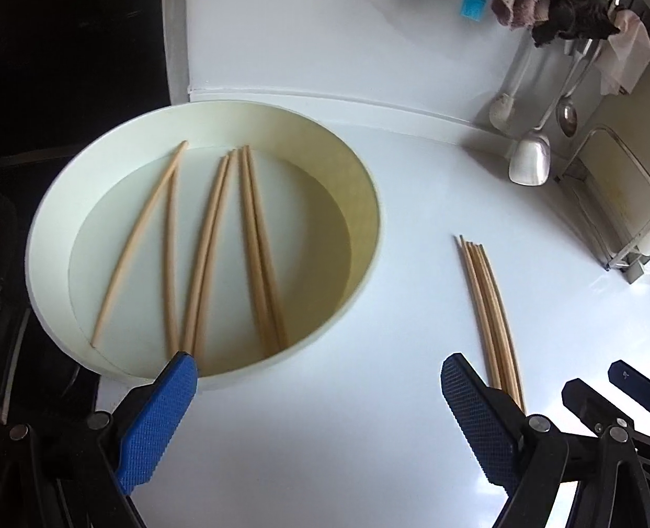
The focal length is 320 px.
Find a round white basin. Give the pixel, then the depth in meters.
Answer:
[58, 210], 0.211 meters

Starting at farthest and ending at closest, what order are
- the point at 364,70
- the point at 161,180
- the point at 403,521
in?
the point at 364,70
the point at 161,180
the point at 403,521

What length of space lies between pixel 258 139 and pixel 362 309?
0.211 metres

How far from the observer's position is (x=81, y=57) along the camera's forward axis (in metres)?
0.239

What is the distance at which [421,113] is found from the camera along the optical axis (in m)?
0.439

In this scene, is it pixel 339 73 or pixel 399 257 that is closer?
pixel 399 257

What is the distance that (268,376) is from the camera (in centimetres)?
23.1

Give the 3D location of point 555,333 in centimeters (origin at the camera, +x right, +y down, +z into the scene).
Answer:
(26.8, 8.0, 29.7)

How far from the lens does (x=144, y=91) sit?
30.3 centimetres

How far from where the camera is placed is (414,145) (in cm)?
45.1

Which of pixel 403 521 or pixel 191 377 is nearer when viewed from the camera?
pixel 191 377

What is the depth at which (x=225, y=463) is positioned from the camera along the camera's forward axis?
0.187 meters

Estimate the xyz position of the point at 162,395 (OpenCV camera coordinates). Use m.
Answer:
(-0.048, 0.039, 0.081)

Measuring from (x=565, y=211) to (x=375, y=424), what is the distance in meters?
0.497

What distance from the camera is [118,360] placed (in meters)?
0.189

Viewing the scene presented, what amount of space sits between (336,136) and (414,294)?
0.165 m

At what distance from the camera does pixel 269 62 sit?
37.3 cm

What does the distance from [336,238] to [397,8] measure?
319 mm
